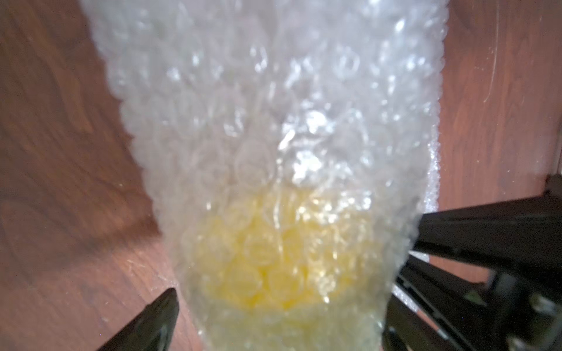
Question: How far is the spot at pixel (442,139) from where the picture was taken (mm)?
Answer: About 181 mm.

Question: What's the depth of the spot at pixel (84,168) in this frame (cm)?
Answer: About 9.6 cm.

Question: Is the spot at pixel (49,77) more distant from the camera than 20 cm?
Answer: No.

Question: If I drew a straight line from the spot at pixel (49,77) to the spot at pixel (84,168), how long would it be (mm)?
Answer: Just about 38 mm.

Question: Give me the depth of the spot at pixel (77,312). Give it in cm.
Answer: Close to 11.0 cm.

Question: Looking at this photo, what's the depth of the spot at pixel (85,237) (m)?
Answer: That's 0.102 m.

